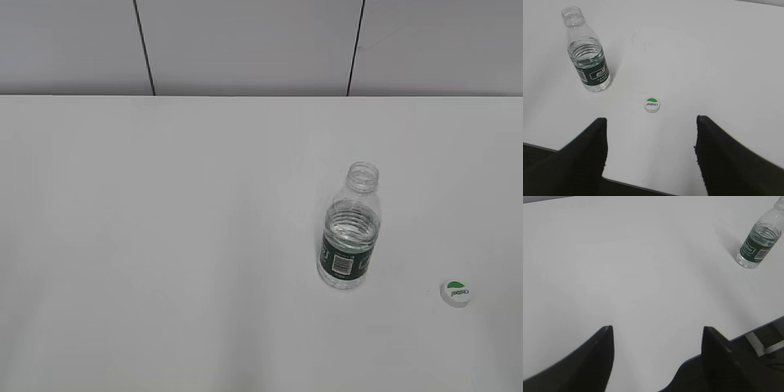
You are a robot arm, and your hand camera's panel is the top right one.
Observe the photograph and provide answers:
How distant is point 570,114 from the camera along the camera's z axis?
392 mm

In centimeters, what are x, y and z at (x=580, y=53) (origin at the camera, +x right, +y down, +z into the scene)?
(-12.5, -6.2, 33.8)

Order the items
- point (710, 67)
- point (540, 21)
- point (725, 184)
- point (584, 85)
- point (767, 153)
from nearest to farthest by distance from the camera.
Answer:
point (725, 184), point (767, 153), point (584, 85), point (710, 67), point (540, 21)

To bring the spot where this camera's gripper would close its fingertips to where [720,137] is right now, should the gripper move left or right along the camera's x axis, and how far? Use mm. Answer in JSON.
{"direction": "right", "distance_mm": 32}

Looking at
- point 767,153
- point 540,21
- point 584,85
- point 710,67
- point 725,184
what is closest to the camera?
point 725,184

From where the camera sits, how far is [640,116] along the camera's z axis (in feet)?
1.291

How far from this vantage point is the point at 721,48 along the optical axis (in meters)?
0.510

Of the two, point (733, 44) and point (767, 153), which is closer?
point (767, 153)

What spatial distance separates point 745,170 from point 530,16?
0.670 m

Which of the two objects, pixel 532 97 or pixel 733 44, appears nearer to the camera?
pixel 532 97

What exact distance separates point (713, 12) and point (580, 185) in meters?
0.616

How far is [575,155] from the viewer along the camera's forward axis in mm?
79

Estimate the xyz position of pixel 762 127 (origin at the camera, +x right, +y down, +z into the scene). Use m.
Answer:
(0.207, 0.070, 0.385)

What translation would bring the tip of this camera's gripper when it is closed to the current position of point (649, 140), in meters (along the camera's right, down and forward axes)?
(-0.008, 0.066, 0.244)

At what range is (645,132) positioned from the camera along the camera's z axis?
0.374m

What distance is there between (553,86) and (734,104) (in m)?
0.381

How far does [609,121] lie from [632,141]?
0.063 meters

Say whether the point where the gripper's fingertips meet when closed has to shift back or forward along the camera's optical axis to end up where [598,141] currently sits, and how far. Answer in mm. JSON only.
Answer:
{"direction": "back", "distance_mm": 21}

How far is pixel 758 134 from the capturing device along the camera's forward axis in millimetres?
376

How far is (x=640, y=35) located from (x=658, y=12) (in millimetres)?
116

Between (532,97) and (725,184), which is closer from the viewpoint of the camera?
(725,184)

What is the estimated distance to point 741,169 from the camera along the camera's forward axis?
6.9cm

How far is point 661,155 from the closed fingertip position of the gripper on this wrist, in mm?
245

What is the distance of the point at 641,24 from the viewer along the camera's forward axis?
1.835ft

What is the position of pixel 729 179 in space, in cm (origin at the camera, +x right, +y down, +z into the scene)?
(2.7, 3.3, 7.4)

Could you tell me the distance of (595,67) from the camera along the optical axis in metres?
0.367

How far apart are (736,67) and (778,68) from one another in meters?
0.095
